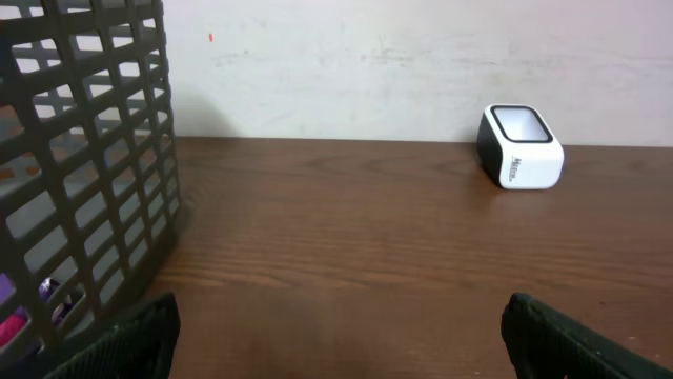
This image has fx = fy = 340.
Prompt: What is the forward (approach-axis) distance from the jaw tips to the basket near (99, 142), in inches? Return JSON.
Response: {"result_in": 5.5}

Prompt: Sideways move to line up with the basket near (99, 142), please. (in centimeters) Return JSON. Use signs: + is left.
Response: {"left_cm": 15.4}

